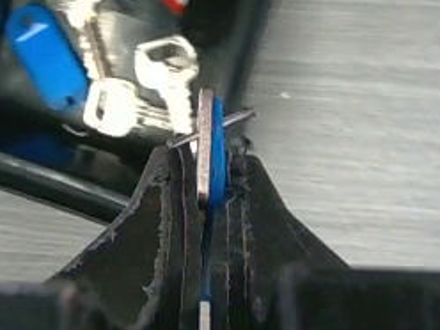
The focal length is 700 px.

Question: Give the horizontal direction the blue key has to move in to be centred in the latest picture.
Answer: right

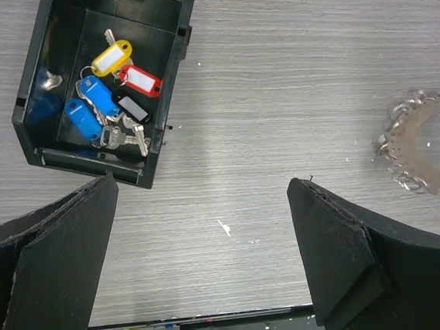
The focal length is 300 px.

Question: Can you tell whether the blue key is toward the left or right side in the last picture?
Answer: left

